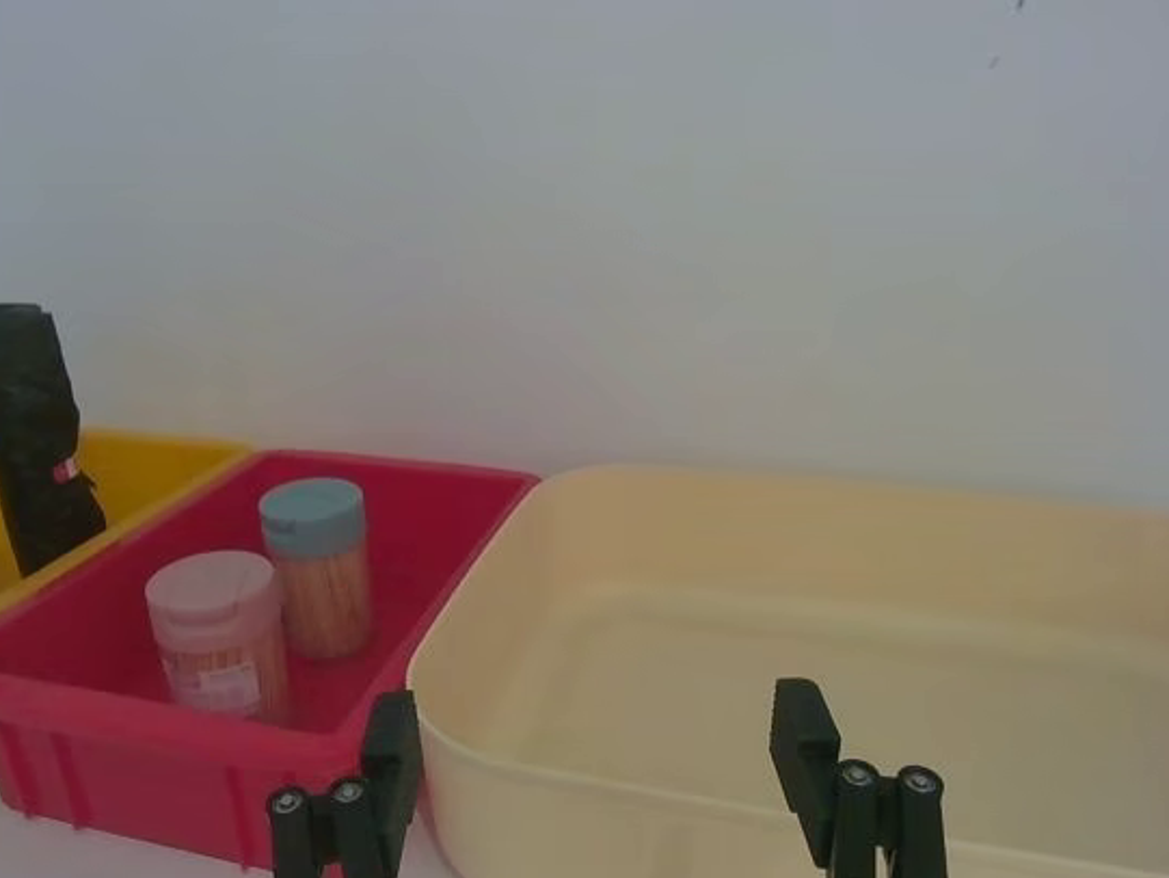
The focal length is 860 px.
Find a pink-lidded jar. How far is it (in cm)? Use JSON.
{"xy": [217, 600], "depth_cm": 33.0}
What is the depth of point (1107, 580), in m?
0.43
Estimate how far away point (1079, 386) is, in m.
0.45
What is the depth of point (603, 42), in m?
0.44
